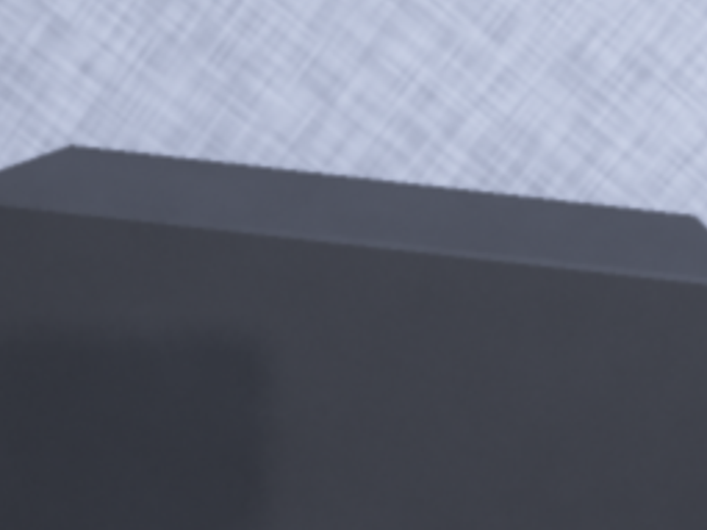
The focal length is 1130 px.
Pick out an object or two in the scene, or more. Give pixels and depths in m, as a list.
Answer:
- box (336,486): 0.171 m

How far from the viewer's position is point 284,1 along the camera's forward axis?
8.27 inches

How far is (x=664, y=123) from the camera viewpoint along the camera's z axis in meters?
0.21

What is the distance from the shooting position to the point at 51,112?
0.722ft

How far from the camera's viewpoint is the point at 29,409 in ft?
0.57

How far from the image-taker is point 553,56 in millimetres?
206
